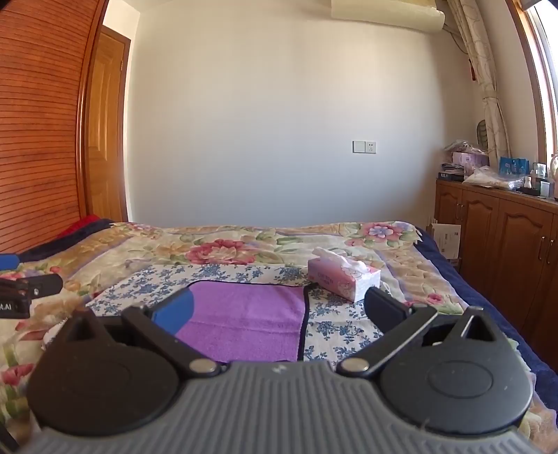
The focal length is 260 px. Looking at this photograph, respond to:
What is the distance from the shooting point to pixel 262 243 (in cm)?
101.2

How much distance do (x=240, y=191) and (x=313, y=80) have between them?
39.08 inches

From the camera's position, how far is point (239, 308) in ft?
1.64

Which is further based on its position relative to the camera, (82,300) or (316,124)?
(316,124)

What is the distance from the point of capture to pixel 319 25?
59.37 inches

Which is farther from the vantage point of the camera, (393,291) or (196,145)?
(196,145)

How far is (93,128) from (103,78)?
1.498ft

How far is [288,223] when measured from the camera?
75.64 inches

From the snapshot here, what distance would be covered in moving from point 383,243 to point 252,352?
0.76 metres

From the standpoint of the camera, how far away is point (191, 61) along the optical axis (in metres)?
1.67

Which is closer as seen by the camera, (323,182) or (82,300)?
(82,300)

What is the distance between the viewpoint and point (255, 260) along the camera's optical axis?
0.86m

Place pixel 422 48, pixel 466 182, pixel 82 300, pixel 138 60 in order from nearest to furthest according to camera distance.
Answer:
1. pixel 82 300
2. pixel 466 182
3. pixel 422 48
4. pixel 138 60

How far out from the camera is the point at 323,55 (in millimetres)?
1579

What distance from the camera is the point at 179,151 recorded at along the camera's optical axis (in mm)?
1868

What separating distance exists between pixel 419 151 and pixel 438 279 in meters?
1.41

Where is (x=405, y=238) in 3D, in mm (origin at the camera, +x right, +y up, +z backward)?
(511, -40, -970)

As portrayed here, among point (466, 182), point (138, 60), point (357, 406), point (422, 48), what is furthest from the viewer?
point (138, 60)

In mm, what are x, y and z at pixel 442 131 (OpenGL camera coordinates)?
(1257, 751, -1610)

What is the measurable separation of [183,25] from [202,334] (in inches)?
92.50

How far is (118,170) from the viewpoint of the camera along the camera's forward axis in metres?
1.83

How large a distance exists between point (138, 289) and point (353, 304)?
20.34 inches

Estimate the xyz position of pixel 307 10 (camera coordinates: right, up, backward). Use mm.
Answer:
(209, 1706, -1477)
